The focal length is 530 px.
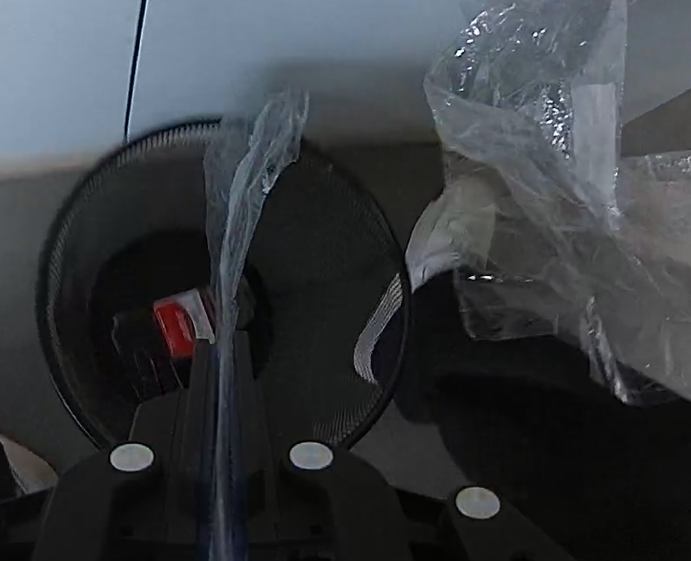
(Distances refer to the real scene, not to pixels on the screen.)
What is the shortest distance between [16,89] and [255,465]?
0.321m

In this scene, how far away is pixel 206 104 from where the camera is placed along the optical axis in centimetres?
38.7

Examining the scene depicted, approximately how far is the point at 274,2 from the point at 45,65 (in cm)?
14.7

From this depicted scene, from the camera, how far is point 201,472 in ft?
0.264

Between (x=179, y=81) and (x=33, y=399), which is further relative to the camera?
(x=33, y=399)

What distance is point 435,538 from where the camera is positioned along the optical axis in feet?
0.246

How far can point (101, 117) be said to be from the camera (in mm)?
362

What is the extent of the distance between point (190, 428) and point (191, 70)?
302 mm

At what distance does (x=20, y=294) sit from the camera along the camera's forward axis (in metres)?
0.470

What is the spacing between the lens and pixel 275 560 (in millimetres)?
72

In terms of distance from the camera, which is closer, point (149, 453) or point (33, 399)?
point (149, 453)

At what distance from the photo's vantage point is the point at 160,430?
0.090 meters

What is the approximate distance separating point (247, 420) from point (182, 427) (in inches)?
0.46

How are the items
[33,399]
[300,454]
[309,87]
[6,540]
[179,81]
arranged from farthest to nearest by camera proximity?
[33,399], [309,87], [179,81], [300,454], [6,540]

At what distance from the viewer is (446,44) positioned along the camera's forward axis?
0.374 m

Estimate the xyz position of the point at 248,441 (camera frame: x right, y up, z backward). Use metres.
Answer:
(-0.015, -0.028, -0.087)

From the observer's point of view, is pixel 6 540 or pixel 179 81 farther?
pixel 179 81

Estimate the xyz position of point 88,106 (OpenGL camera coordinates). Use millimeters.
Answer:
(-183, 125, -339)

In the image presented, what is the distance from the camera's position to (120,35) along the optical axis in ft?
0.867

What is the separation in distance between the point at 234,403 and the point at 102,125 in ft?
1.173

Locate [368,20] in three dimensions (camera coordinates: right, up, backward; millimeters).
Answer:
(21, 166, -319)

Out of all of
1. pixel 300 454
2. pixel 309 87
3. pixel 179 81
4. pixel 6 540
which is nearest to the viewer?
pixel 6 540

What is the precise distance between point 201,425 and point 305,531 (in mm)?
29
